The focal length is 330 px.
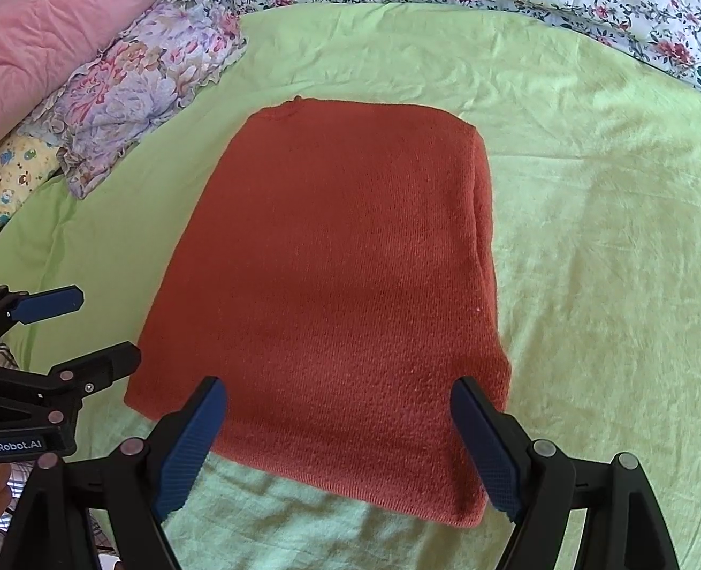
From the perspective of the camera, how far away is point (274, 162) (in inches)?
9.84

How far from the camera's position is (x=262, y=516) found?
0.158 metres

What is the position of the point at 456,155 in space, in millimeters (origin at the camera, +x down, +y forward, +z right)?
(-93, 215, 76)

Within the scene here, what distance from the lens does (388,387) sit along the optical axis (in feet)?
0.510

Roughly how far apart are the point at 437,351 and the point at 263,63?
1.627 ft

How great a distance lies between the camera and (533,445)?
6.9 centimetres

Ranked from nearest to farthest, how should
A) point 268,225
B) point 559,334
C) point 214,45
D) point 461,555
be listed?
1. point 461,555
2. point 559,334
3. point 268,225
4. point 214,45

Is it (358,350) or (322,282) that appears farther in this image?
(322,282)

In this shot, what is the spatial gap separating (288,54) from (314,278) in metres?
0.410

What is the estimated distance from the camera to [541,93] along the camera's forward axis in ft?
0.878

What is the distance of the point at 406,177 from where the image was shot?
8.43 inches

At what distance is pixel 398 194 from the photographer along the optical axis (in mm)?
209

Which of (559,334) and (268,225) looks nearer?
(559,334)

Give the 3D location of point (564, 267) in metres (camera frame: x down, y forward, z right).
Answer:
(-0.013, 0.198, 0.152)

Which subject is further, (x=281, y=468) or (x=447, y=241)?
(x=447, y=241)

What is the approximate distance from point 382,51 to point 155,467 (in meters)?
0.460

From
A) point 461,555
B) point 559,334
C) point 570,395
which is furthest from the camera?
point 559,334

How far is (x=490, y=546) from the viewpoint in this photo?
120 mm

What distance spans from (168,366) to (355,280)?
0.421ft

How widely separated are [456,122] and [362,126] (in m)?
0.077

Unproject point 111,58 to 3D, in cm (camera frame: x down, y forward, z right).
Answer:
(-41.2, 36.5, -42.4)

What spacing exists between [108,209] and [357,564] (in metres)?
0.492

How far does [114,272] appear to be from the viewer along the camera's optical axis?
29.7cm
